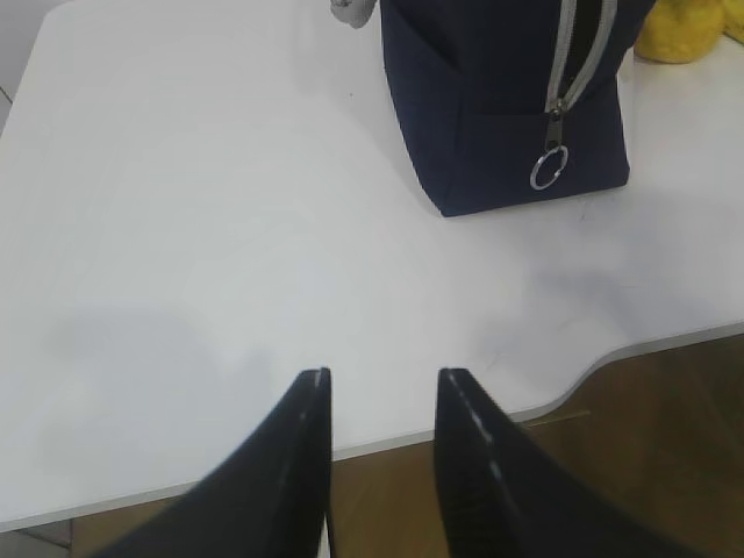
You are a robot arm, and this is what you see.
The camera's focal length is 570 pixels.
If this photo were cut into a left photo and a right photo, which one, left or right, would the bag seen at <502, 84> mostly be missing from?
left
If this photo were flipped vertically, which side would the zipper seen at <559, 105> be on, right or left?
right
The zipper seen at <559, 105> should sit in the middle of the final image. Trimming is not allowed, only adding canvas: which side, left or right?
right
